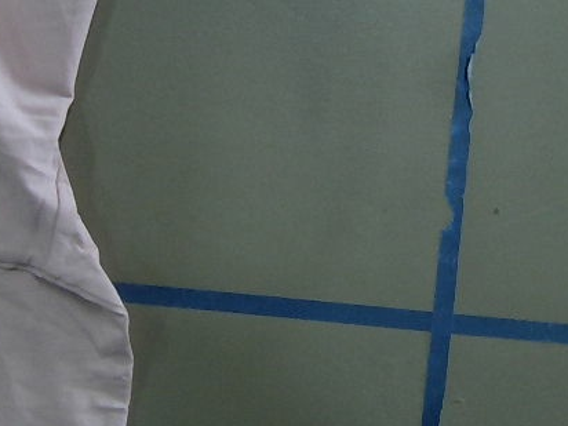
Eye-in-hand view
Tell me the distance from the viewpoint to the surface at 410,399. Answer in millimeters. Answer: 321mm
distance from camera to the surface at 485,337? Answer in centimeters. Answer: 32.1cm
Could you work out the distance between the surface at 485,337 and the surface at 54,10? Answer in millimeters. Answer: 263mm
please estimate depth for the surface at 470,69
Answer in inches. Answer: 12.3in
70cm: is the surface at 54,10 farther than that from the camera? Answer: No
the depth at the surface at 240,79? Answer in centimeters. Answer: 30.8cm
